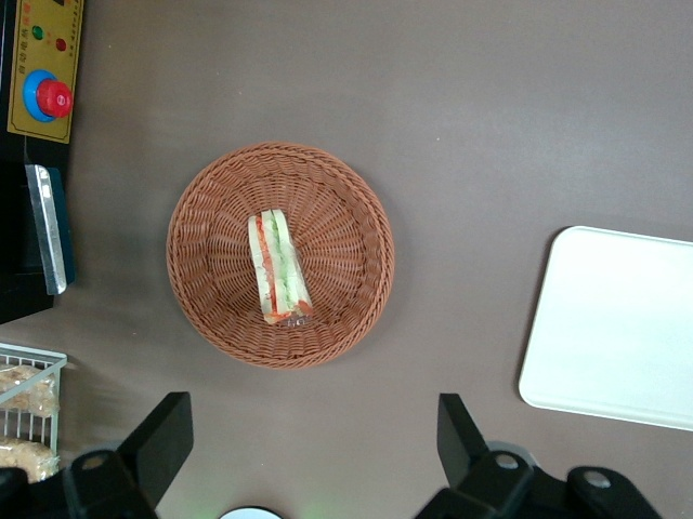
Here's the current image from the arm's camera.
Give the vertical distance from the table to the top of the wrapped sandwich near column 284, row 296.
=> It reaches 11.9 cm.
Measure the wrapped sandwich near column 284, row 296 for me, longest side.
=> About 16.3 cm, I think.
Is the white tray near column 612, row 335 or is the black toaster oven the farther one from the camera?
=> Probably the white tray.
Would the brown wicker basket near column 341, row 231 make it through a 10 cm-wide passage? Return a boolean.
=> False
